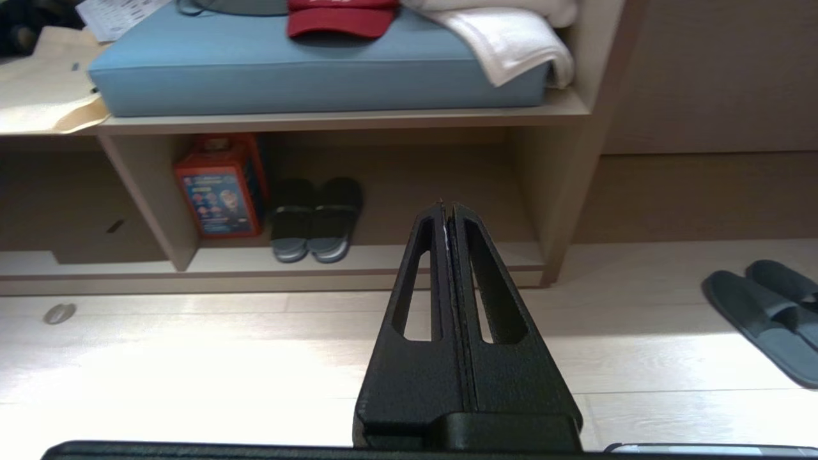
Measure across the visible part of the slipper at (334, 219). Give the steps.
Actual size ≈ 10.1 cm
Endpoints: (313, 214), (354, 225)
Apparent size = √((354 - 313)² + (225 - 214)²) = 42 px
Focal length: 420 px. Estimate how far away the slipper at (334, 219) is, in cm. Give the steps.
Depth = focal length · actual size / apparent size = 420 · 10.1 / 42 = 101.0 cm
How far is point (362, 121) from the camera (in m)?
0.668
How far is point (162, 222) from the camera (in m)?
0.822
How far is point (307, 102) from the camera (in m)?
0.667
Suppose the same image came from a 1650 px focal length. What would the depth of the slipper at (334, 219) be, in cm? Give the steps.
Depth = focal length · actual size / apparent size = 1650 · 10.1 / 42 = 396.8 cm
